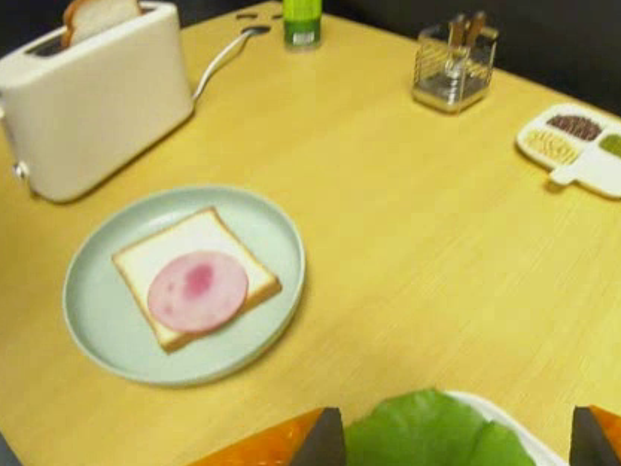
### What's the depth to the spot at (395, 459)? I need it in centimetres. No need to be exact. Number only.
23

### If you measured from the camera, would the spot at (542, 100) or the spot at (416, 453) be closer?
spot at (416, 453)

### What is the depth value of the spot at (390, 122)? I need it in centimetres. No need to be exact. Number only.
58

